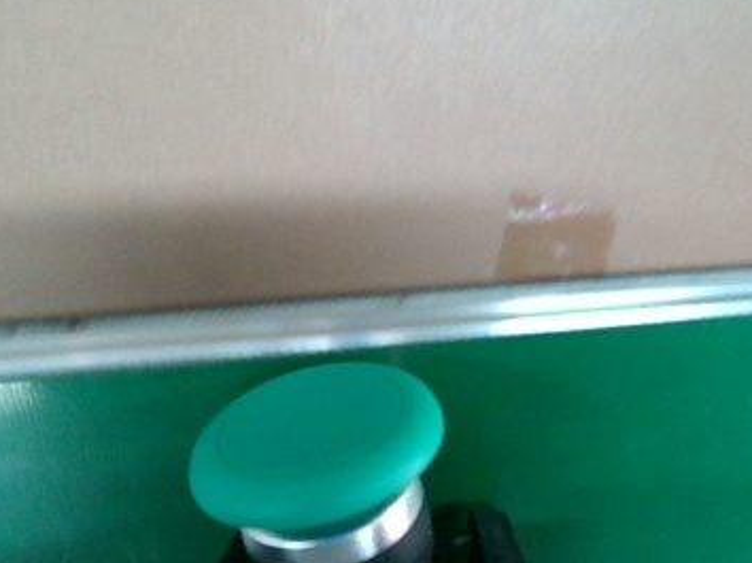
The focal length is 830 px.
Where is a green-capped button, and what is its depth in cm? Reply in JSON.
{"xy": [313, 449], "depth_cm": 12.6}
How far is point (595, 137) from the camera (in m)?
0.215
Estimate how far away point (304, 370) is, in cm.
14.7
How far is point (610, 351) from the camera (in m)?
0.156
